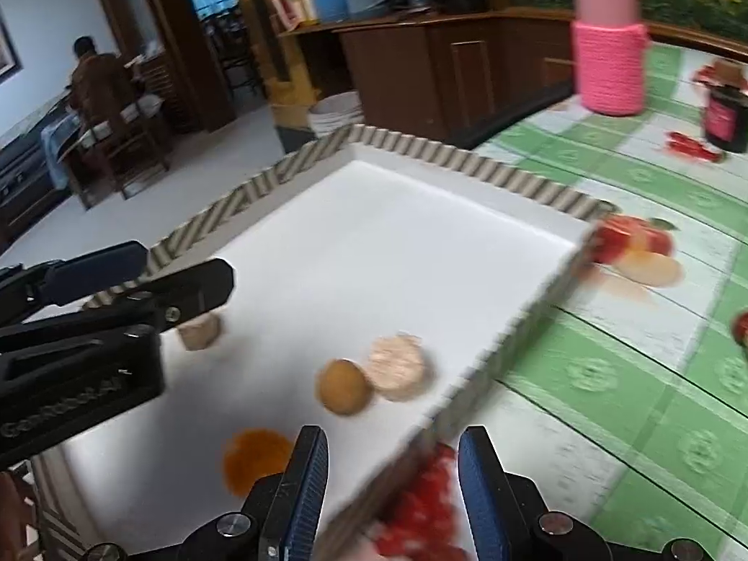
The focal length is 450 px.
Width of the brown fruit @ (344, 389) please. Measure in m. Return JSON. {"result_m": 0.026}
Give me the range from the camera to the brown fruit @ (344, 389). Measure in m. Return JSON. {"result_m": 0.196}
